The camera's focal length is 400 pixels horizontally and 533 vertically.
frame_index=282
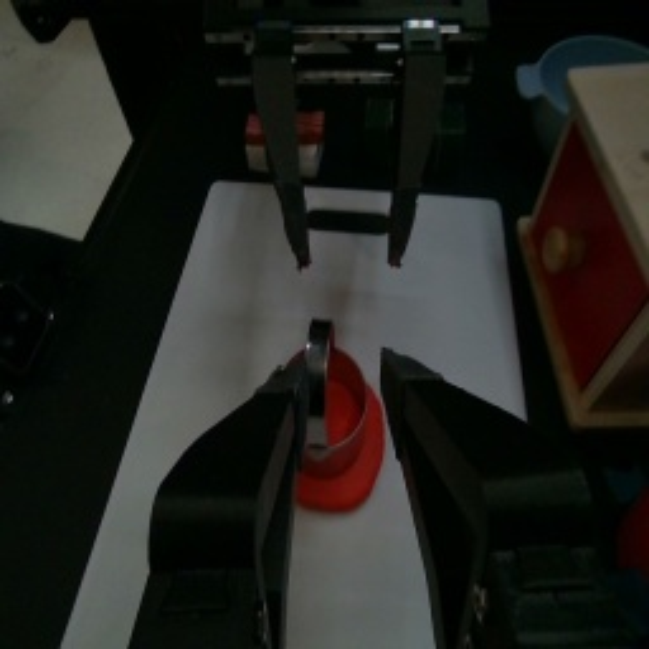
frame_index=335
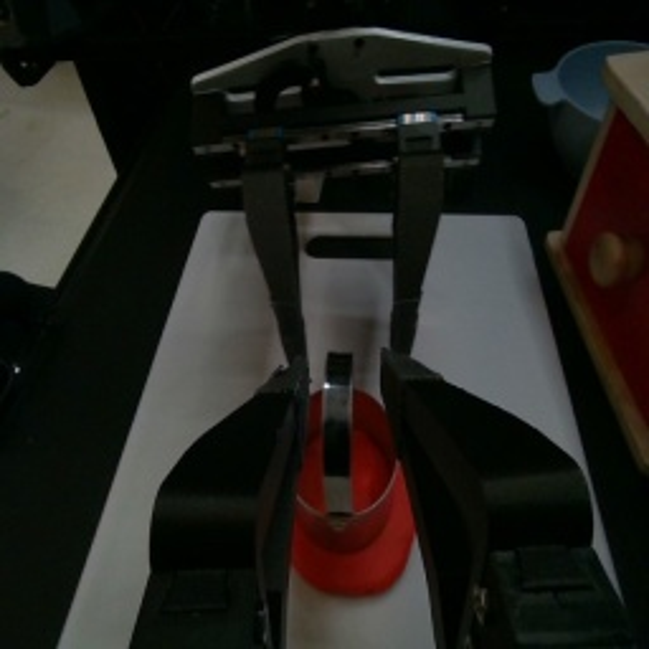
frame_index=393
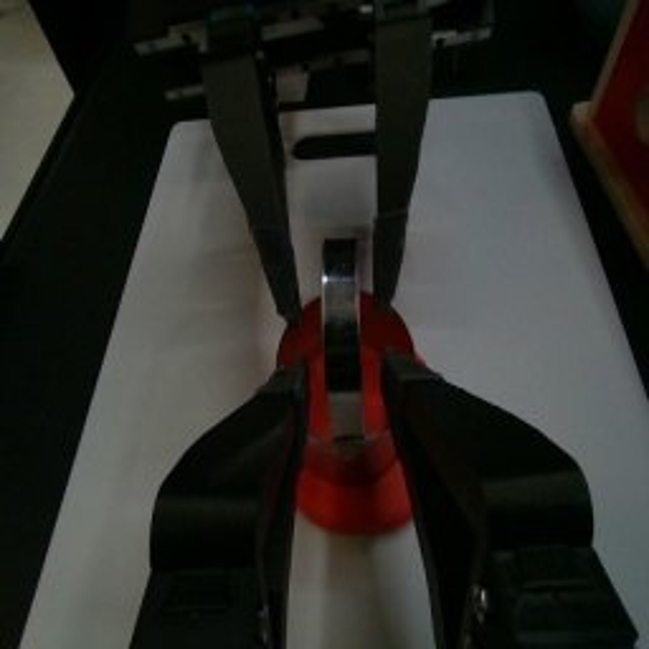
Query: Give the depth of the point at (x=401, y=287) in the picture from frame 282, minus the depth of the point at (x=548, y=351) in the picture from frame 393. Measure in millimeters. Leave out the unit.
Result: 125
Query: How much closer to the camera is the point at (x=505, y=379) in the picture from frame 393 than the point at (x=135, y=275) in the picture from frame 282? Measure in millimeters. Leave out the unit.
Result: 154
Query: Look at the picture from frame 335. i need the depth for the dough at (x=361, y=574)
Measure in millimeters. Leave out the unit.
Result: 192
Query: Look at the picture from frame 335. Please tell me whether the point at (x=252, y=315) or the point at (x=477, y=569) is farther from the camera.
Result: point at (x=252, y=315)
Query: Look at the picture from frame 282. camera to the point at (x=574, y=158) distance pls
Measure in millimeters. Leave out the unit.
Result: 265
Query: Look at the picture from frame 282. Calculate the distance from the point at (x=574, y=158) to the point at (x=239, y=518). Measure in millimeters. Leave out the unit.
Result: 290
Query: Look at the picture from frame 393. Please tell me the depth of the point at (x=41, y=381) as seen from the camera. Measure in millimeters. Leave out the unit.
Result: 224
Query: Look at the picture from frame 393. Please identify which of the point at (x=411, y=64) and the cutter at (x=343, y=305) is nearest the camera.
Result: cutter at (x=343, y=305)
